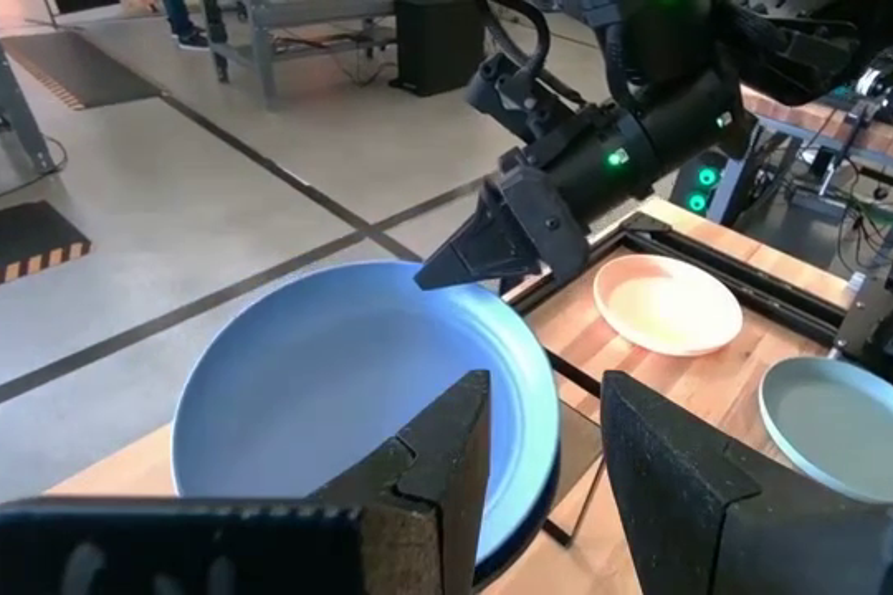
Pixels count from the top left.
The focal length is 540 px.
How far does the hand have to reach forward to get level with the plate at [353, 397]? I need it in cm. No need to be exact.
The plate at [353, 397]: 18 centimeters.

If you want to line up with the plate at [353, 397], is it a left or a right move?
left

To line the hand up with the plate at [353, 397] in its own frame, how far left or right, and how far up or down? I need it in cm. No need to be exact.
It's 10 centimeters left and 11 centimeters down in the gripper's frame.

